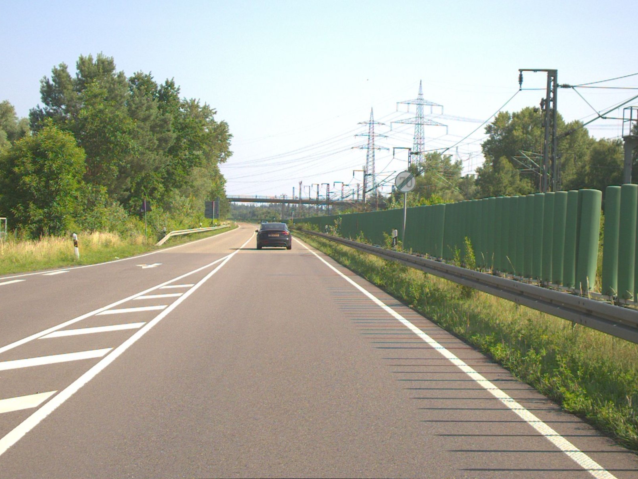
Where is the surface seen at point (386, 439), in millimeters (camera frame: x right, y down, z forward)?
(469, 1383, 9548)

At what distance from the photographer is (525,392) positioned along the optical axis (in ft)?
40.0

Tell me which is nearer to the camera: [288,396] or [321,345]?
[288,396]

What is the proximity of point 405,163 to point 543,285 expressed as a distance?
2027cm

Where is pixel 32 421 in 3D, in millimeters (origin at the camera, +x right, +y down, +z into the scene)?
(-2131, 1343, 10142)

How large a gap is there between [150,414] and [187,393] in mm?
1416

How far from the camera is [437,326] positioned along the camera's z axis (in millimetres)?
19444

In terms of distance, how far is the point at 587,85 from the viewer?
60.4 metres

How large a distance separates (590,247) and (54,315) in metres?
8.63

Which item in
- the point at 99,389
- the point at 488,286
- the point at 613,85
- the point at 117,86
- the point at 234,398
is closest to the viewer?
the point at 234,398

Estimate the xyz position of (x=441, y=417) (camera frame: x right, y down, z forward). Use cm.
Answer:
(96, 139, 1076)

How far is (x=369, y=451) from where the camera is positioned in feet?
29.4

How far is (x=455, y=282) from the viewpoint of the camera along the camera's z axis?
28.5 meters

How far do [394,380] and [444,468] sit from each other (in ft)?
14.5

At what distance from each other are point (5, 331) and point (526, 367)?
24.8 feet

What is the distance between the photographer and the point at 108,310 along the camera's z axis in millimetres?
22166

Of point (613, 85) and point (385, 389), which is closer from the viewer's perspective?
point (385, 389)

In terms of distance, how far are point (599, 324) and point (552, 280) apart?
4.23 metres

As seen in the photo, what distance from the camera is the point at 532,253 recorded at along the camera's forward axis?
20.3 m

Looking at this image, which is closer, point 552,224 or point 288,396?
point 288,396

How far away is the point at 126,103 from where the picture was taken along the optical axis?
3039 inches

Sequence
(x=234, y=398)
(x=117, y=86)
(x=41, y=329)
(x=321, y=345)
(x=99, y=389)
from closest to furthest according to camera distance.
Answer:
(x=234, y=398), (x=99, y=389), (x=321, y=345), (x=41, y=329), (x=117, y=86)

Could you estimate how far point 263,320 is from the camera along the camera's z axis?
2033 cm
